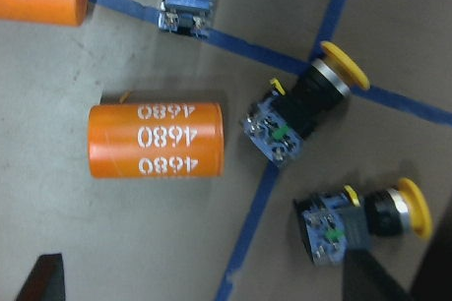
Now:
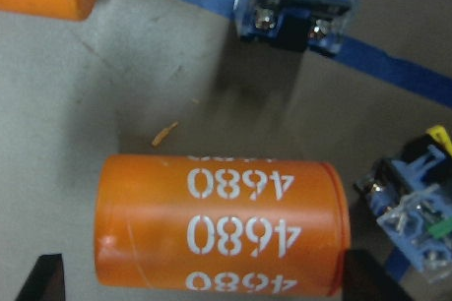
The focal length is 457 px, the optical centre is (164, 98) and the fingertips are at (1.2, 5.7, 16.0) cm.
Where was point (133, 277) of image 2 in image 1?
[110, 168]
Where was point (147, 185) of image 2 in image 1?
[115, 115]
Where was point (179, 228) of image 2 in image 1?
[133, 135]
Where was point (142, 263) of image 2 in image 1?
[114, 156]
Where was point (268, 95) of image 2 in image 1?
[184, 69]
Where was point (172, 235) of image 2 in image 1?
[129, 139]
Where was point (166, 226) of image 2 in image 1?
[126, 135]
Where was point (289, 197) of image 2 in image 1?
[191, 116]
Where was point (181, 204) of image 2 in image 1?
[134, 123]
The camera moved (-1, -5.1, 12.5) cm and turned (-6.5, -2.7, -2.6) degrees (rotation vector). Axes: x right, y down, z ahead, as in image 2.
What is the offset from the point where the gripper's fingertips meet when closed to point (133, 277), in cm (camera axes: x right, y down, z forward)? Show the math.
Match in image 1: (110, 168)
Lens distortion: small
With the camera's turn undone = (110, 168) rotated by (6.5, 2.7, 2.6) degrees = (130, 113)
Shift in y = 113 - 277 = -164 px
Pixels from centre = 113 - 98 = 15 px
Depth = (focal length * move down - pixels from centre * move ahead) / shift = (457 * (-5.1) - 15 * 12.5) / (-164) = (-2330.7 - 187.5) / (-164) = -2518.2 / (-164) = 15.4 cm
Right of the camera = (x - centre x) * depth / focal length = (133 - 164) * 15.4 / 457 = -1.0 cm
Down from the camera = (y - centre y) * depth / focal length = (277 - 98) * 15.4 / 457 = 6.0 cm
From the fingertips = (right, down, depth) - fingertips = (-1.0, 6.0, 15.4) - (1.2, 5.7, 16.0) = (-2.2, 0.3, -0.6) cm
Between the fingers? maybe
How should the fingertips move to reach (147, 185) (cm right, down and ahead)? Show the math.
Match in image 1: (115, 115)
Lens distortion: small
With the camera's turn undone = (115, 115) rotated by (6.5, 2.7, 2.6) degrees = (137, 61)
Shift in y = 61 - 185 = -124 px
Pixels from centre = 61 - 98 = -37 px
Depth = (focal length * move down - pixels from centre * move ahead) / shift = (457 * (-5.1) - (-37) * 12.5) / (-124) = (-2330.7 - (-462.5)) / (-124) = -1868.2 / (-124) = 15.1 cm
Right of the camera = (x - centre x) * depth / focal length = (147 - 164) * 15.1 / 457 = -0.6 cm
Down from the camera = (y - centre y) * depth / focal length = (185 - 98) * 15.1 / 457 = 2.9 cm
From the fingertips = (right, down, depth) - fingertips = (-0.6, 2.9, 15.1) - (1.2, 5.7, 16.0) = (-1.8, -2.8, -0.9) cm
Between the fingers? no
